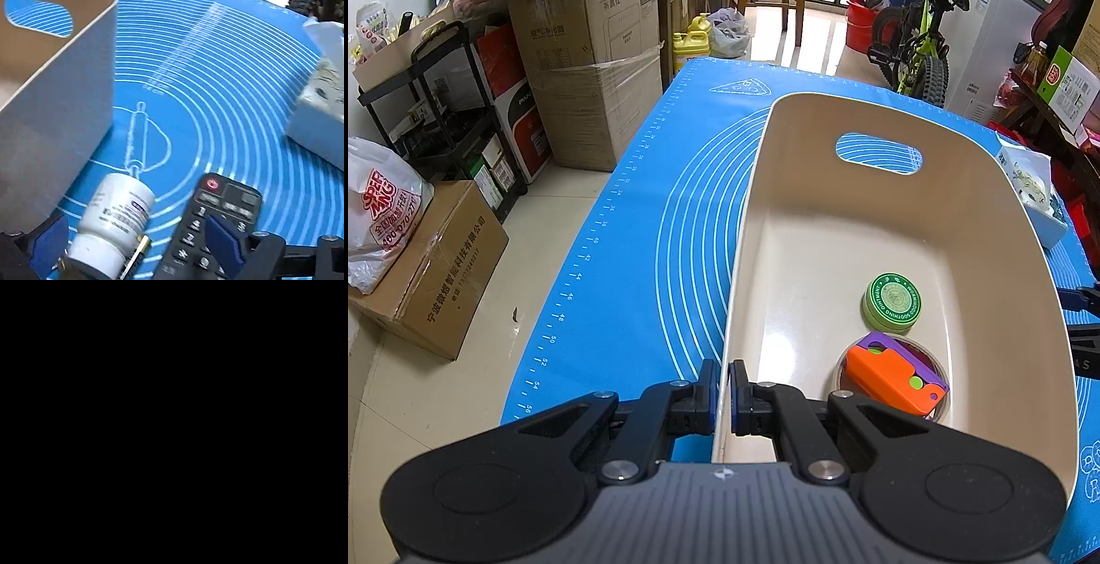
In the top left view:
Operator: What is the distance between the camera and the point at (10, 245) in mm?
Robot: 79 mm.
Operator: How much distance separates the camera from the mat near (227, 85) in mm?
Robot: 310 mm.
Operator: Using depth, how far is the point at (307, 160) from the mat near (227, 85) in mm?
Robot: 107 mm.
Operator: Please tell me whether the bin near (24, 128) or the point at (336, 154) is farther from the camera.
Robot: The point at (336, 154).
Operator: Is distance camera to the battery near (132, 268) smaller than 100 mm? (yes/no)
Robot: No.
